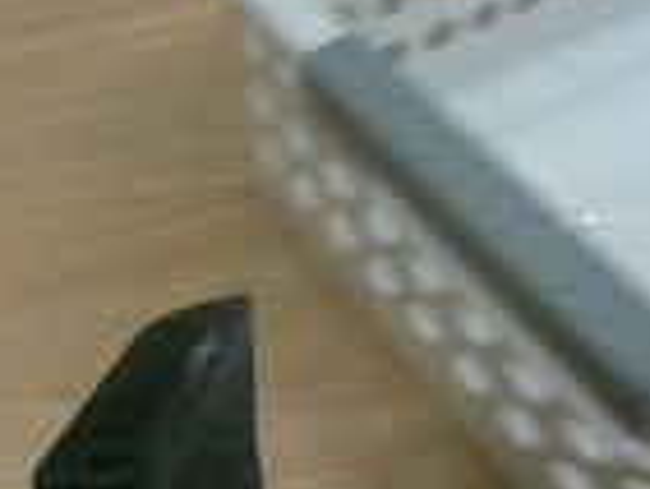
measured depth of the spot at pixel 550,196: 25 centimeters
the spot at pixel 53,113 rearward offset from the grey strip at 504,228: 13 centimeters
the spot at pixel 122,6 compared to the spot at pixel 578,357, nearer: the spot at pixel 578,357
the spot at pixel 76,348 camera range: 23 centimeters
